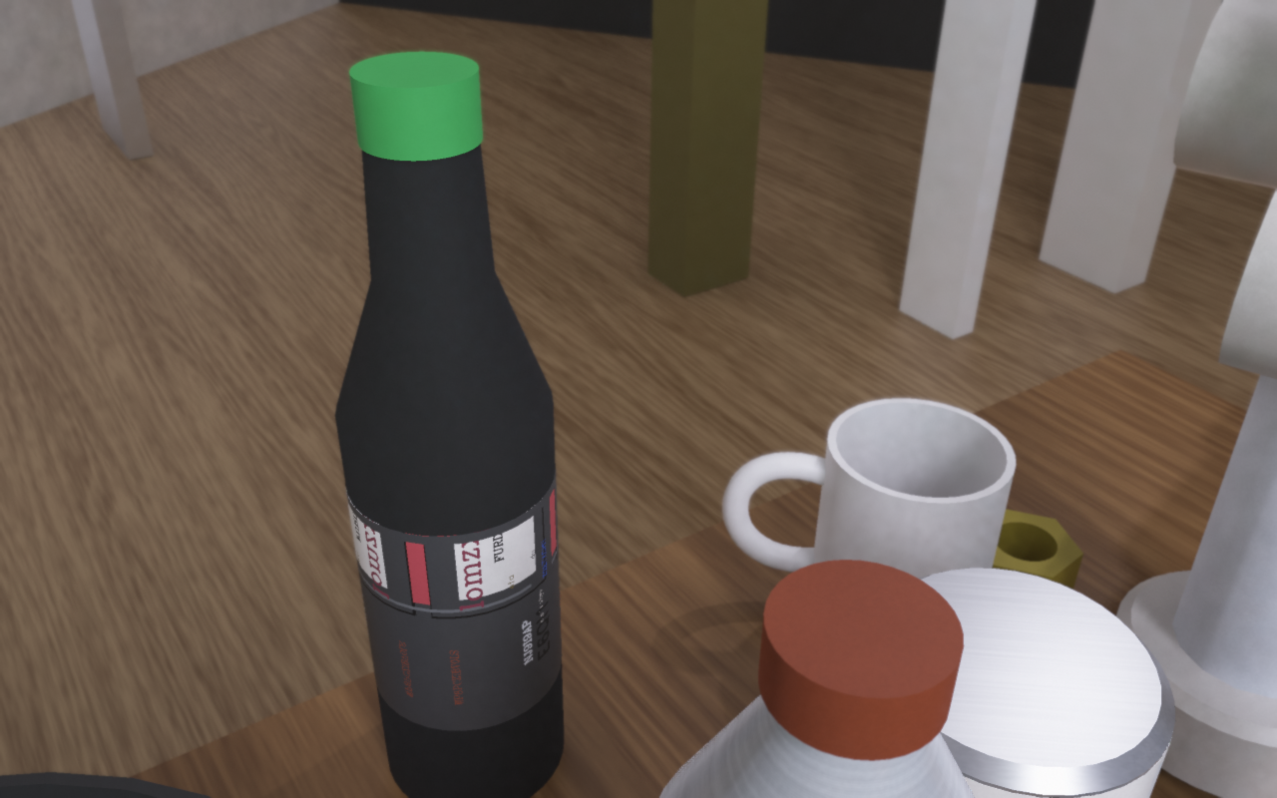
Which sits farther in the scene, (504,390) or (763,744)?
(504,390)

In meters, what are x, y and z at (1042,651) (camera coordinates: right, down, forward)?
(0.098, 0.062, 0.276)

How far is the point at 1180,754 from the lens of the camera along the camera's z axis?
0.37 m

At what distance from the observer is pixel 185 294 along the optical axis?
1995 millimetres

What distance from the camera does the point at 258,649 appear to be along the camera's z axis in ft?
4.15

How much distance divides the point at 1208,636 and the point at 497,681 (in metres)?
0.23

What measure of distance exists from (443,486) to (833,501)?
0.17 m

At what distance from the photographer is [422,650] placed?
32.7cm

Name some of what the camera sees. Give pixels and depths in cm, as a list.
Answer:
- bottle (448, 455): 29.1 cm

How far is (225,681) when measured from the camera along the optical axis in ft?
4.02

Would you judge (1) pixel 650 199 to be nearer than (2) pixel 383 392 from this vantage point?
No

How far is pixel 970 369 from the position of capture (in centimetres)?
180.8

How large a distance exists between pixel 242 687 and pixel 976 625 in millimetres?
1093

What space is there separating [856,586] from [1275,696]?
259mm

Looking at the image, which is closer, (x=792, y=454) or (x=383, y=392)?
(x=383, y=392)

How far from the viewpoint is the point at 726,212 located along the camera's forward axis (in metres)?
1.97

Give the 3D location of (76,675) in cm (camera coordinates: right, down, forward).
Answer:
(-60.9, 30.0, 122.9)

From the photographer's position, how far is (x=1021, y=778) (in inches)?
9.71
